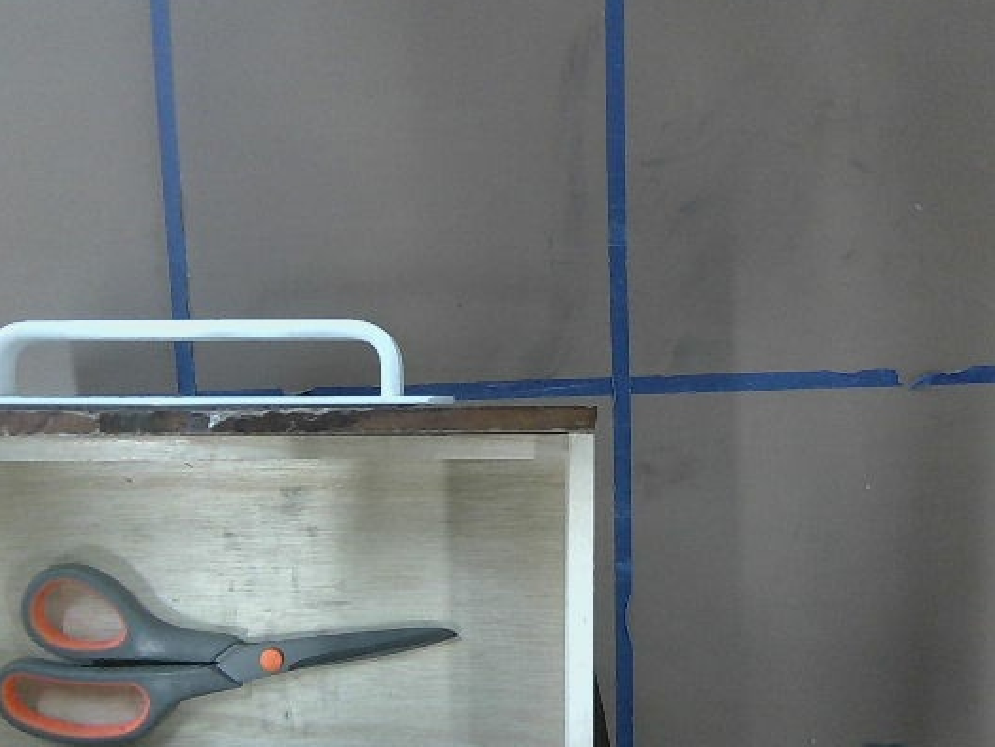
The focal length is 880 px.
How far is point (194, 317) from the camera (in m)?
0.493
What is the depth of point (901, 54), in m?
0.467
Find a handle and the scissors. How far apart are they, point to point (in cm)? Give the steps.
Handle: pixel (65, 590), depth: about 38.4 cm
Scissors: pixel (141, 670), depth: about 38.2 cm
Difference in the image plane: about 4.9 cm
Depth difference = 38.4 - 38.2 = 0.2 cm
Distance = sqrt(difference in the image plane^2 + depth difference^2) = sqrt(4.9^2 + 0.2^2) = 4.9 cm
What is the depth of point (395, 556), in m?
0.387
